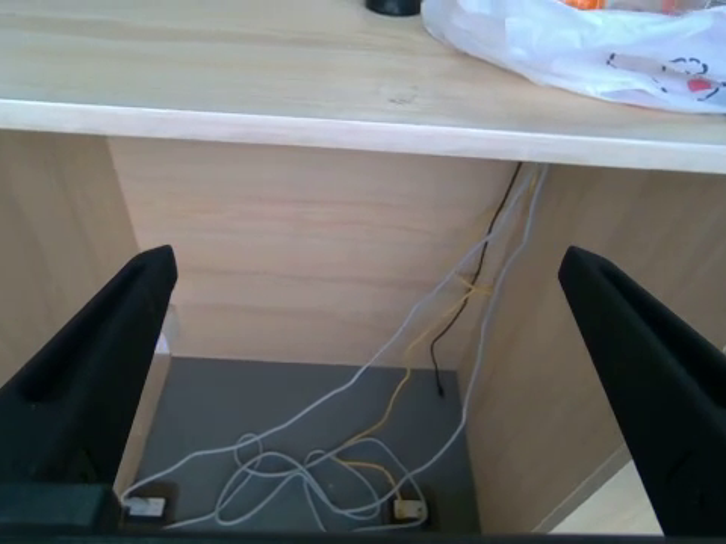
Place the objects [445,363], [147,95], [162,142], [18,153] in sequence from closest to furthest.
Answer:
[147,95]
[18,153]
[162,142]
[445,363]

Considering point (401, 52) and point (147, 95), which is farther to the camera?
point (401, 52)

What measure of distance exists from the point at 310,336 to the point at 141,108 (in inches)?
37.13

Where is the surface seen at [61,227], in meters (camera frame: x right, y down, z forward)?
(-0.431, -0.063, 0.683)

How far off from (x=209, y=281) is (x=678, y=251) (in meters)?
0.83

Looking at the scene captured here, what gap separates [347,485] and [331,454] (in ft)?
0.24

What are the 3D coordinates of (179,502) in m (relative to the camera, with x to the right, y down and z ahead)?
(-0.384, 0.482, 1.004)

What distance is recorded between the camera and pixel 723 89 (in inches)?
12.41

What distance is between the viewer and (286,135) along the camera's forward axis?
0.898ft

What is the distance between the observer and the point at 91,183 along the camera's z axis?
2.520 ft

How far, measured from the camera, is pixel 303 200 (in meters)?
0.91

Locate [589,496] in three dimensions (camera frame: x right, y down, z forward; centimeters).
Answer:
(30.1, 30.0, 67.2)

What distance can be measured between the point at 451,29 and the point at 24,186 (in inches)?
21.53

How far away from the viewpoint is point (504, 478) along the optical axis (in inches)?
36.89

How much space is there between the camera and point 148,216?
3.024ft

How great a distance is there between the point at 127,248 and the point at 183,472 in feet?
1.63

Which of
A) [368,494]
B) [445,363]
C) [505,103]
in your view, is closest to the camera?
[505,103]

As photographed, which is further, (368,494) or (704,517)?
(368,494)

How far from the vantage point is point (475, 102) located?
12.06 inches

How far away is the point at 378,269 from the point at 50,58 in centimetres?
77.6

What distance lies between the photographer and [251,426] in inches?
44.04

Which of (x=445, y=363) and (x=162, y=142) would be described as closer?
(x=162, y=142)

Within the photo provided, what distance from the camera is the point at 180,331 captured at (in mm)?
1156
